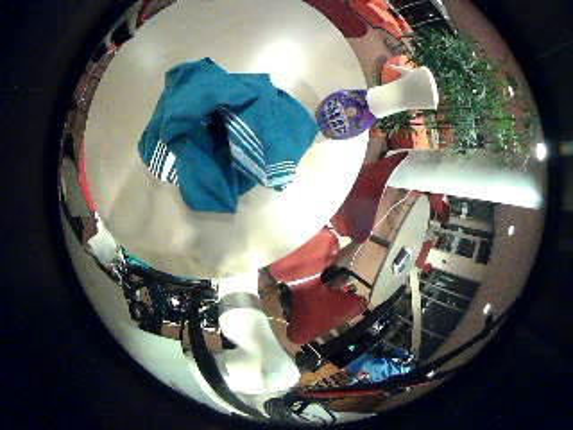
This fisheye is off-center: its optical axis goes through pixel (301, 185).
Measured from the camera, the farther of the spray bottle at (x=380, y=101) and the surface at (x=412, y=162) is the surface at (x=412, y=162).
In camera coordinates, the surface at (x=197, y=117) has a depth of 0.118 metres.
The surface at (x=215, y=224) lies at roughly 0.228 metres from the camera.
From the look of it, the surface at (x=326, y=162) is 0.338 metres from the camera.
Checking the surface at (x=412, y=176) against the surface at (x=240, y=167), the one with less depth is the surface at (x=240, y=167).
The distance from the camera to the surface at (x=215, y=215) comes out to 0.228 metres.
A straight line from the surface at (x=412, y=176) to the spray bottle at (x=380, y=101) would be 1.606 metres long.
The vector from the surface at (x=240, y=167) to the surface at (x=412, y=162) has a length of 1.751 metres.
